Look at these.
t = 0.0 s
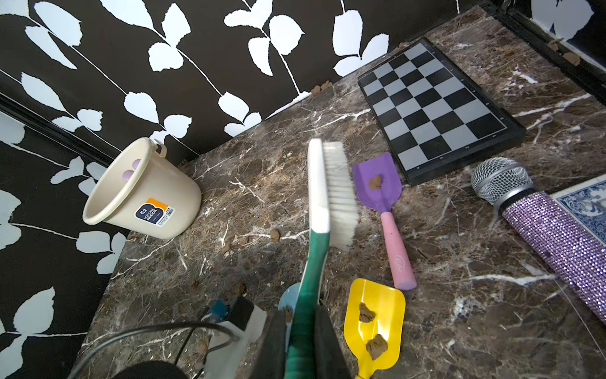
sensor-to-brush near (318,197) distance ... 13 cm
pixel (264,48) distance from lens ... 54 cm
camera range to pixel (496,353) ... 22 cm
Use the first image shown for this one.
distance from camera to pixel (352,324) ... 28 cm
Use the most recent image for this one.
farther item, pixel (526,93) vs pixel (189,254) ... pixel (189,254)
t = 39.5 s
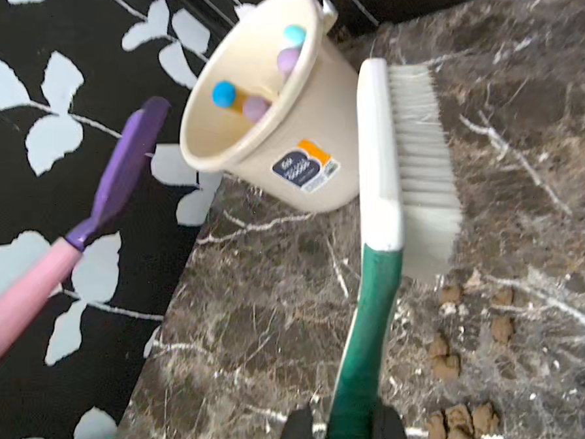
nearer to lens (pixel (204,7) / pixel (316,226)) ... pixel (316,226)
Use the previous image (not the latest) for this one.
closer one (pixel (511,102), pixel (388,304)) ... pixel (388,304)
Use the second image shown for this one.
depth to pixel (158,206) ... 80 cm
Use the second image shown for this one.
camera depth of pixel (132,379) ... 79 cm
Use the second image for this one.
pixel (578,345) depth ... 32 cm
